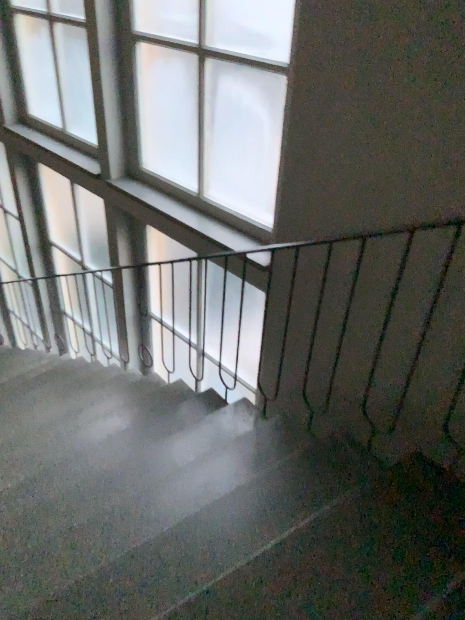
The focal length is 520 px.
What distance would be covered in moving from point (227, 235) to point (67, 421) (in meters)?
1.45

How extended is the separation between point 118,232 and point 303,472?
8.61 feet

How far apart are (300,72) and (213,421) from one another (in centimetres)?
160

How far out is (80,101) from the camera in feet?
13.1

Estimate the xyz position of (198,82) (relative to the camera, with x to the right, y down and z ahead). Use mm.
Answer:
(-183, -1231, 2889)

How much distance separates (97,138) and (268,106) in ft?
4.95

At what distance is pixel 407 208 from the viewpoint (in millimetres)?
1977

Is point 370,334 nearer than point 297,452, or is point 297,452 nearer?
point 297,452

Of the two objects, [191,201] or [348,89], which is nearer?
[348,89]

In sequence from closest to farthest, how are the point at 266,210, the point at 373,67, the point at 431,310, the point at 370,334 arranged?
the point at 431,310, the point at 373,67, the point at 370,334, the point at 266,210

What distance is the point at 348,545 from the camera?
146cm

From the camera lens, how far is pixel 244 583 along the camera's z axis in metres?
1.35

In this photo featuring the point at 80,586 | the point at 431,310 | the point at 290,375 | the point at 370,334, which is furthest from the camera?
the point at 290,375

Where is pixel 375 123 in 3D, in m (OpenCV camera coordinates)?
(0.54, -0.67, 1.94)

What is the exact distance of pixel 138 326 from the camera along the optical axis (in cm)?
357

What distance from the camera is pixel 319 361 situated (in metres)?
2.62

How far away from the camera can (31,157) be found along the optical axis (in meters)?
4.38

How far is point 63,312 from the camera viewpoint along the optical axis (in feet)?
15.5

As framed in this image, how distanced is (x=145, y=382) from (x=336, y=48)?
95.3 inches

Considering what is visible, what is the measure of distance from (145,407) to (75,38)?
2724mm

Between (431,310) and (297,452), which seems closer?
(431,310)

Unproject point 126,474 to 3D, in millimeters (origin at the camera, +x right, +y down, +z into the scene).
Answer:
(-448, 727, 2201)

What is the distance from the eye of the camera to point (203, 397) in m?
2.87
